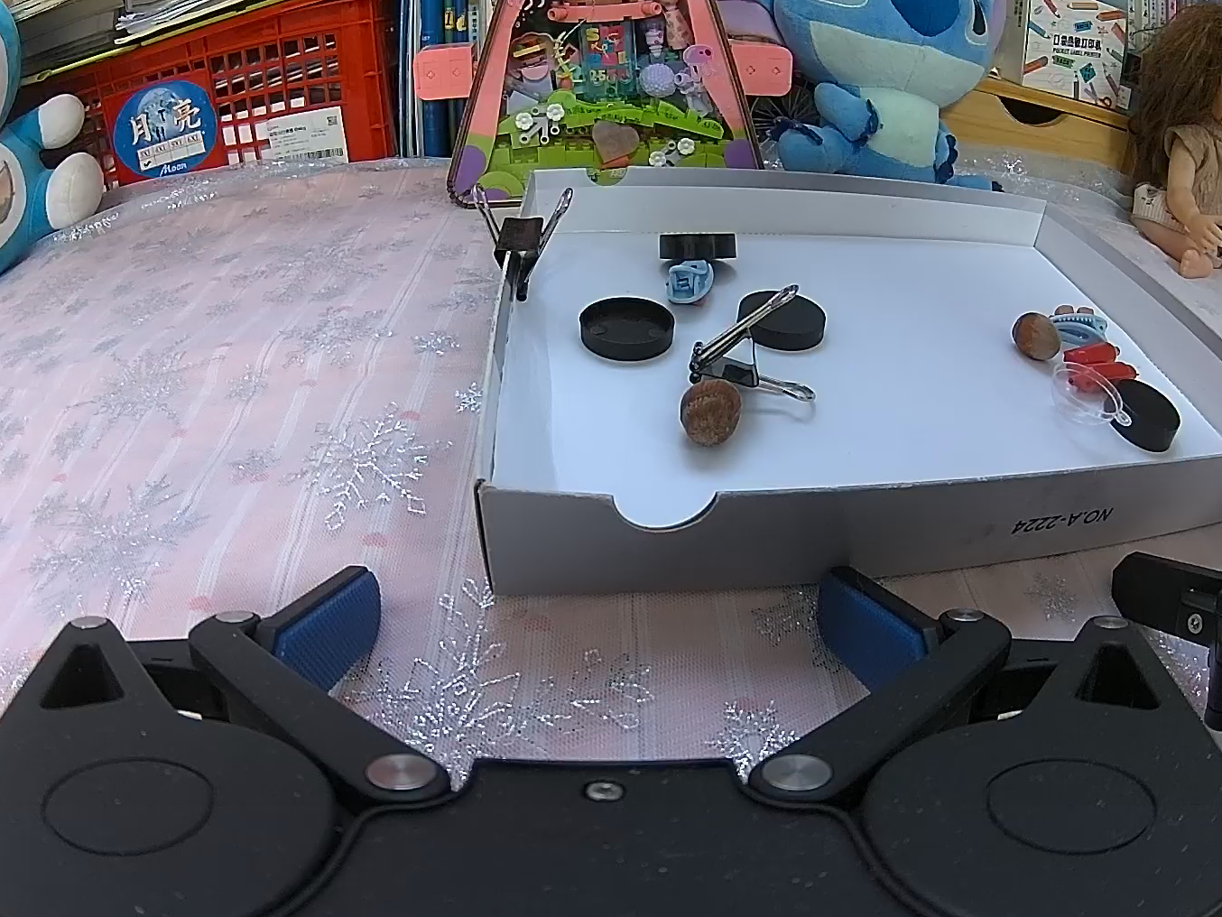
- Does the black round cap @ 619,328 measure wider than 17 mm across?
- Yes
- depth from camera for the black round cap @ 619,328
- About 9.3 in.
